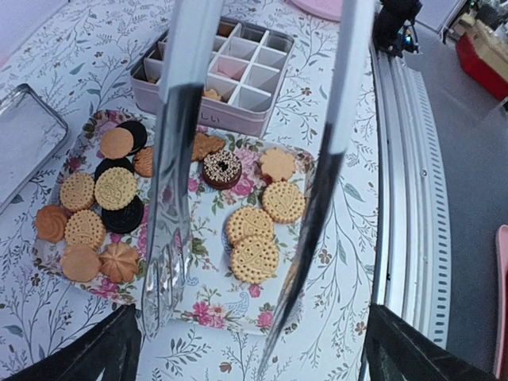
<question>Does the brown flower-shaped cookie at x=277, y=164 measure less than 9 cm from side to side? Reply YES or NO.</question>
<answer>YES</answer>
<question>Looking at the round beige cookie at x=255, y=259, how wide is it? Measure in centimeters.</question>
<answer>4.6 cm</answer>
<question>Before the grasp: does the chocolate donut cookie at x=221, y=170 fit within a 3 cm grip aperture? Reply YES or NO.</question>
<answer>NO</answer>
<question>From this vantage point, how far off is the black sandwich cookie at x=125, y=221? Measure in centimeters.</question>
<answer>25.2 cm</answer>
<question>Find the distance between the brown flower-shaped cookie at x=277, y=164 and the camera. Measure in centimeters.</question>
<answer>30.6 cm</answer>
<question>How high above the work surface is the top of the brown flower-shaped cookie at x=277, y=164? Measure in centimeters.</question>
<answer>1.7 cm</answer>
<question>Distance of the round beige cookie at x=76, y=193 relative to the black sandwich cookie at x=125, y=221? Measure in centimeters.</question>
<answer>7.1 cm</answer>
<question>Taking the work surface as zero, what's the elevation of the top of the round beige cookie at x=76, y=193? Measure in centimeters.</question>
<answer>1.6 cm</answer>
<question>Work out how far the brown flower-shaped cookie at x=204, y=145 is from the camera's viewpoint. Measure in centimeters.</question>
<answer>30.4 cm</answer>
